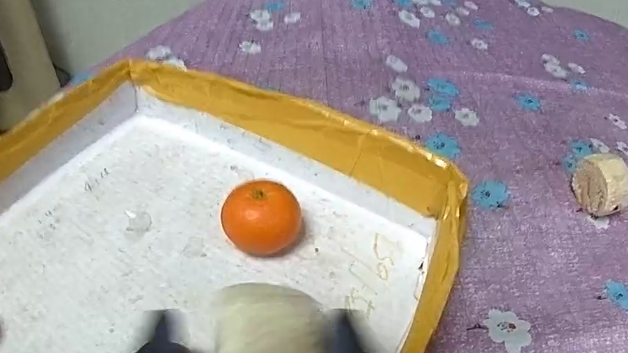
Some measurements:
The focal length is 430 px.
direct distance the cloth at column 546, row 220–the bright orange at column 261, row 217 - 15.3 centimeters
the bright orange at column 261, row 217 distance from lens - 17.8 centimeters
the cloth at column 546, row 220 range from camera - 18.9 centimeters
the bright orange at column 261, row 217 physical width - 3.4 centimeters
